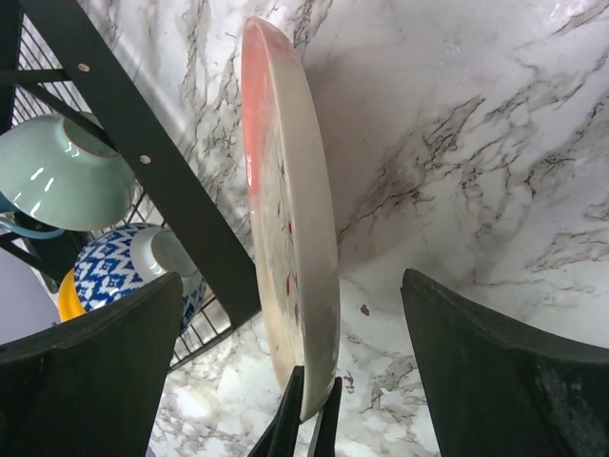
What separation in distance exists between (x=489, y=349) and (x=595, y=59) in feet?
0.535

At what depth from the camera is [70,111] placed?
0.288 m

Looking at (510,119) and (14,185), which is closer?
(510,119)

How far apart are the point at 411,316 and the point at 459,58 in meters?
0.143

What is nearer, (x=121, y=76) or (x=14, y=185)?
(x=14, y=185)

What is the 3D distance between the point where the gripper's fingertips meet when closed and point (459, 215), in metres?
0.128

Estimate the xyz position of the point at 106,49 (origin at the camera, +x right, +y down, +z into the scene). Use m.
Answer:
(-0.179, -0.161, 0.329)

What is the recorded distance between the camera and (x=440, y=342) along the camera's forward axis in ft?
0.357

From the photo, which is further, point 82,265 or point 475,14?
point 82,265

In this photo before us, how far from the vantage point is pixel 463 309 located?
10.0 cm

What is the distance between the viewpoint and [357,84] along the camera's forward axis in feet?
0.768

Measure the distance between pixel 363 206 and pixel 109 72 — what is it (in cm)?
24.8

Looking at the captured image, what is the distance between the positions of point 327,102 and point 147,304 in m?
0.184

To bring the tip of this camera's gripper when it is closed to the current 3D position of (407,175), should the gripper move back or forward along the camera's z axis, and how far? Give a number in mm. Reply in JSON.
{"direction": "forward", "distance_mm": 87}

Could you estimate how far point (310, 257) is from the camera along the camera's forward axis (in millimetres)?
111

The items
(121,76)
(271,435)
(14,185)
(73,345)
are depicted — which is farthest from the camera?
(121,76)

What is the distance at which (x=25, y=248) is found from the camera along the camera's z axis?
0.546m

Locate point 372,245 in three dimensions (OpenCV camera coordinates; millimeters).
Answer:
(47, 11, 269)

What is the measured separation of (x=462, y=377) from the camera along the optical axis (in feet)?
0.306

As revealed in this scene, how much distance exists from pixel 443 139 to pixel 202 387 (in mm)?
446

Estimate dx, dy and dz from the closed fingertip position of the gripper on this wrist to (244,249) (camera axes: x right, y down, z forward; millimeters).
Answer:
(-48, -3, 171)

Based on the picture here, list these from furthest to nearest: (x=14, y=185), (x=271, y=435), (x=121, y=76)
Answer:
(x=121, y=76), (x=14, y=185), (x=271, y=435)

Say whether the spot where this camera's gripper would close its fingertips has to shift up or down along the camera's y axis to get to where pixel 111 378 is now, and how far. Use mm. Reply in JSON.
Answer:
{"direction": "down", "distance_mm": 18}

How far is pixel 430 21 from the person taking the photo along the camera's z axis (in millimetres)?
199

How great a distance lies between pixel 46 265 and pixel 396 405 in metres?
0.448

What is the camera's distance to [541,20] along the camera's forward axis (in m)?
0.173

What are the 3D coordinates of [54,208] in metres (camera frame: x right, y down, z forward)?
(-0.212, -0.019, 0.311)
